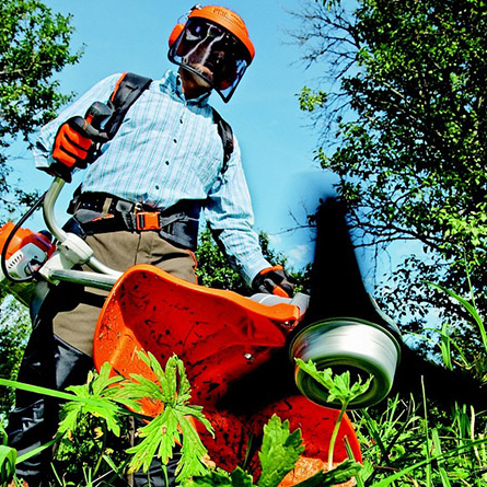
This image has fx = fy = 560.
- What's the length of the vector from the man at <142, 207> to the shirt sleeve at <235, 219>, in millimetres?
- 375 mm.
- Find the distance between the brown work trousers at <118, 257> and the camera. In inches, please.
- 70.1 in.
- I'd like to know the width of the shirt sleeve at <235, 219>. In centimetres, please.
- 16.6 cm.
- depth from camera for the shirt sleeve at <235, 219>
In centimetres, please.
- 209.5 cm.
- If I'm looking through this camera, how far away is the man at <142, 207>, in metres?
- 1.865 m.
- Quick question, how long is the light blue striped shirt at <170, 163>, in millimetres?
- 890 mm.
